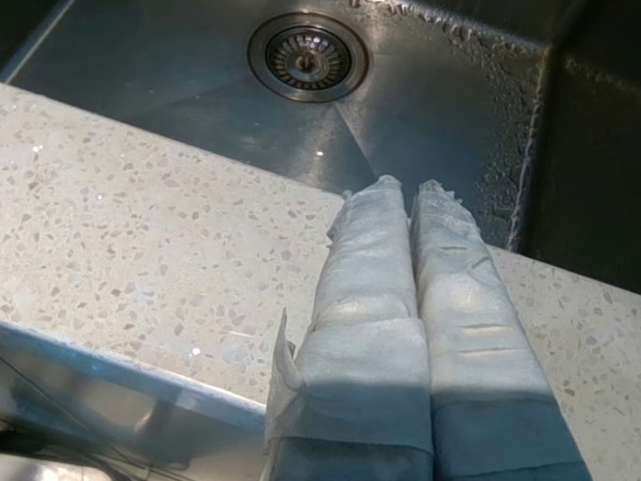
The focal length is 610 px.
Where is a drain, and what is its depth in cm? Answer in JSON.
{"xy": [307, 55], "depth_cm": 59.9}
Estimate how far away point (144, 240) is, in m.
0.24
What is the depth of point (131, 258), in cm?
23.5
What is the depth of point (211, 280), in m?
0.23
